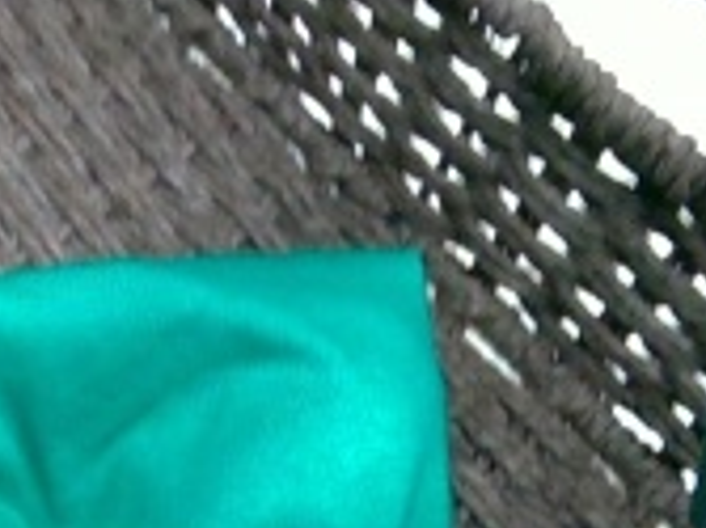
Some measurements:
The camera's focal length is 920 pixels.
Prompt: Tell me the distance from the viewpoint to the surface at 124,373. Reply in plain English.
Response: Close to 14 centimeters.

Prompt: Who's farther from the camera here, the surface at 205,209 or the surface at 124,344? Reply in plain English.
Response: The surface at 205,209 is more distant.

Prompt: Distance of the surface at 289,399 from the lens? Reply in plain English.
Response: I'd estimate 14 centimeters.

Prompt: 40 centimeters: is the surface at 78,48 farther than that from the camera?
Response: No

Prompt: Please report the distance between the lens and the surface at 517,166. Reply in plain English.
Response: About 19 centimeters from the camera.

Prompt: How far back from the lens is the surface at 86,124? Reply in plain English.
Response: Looks like 22 centimeters.

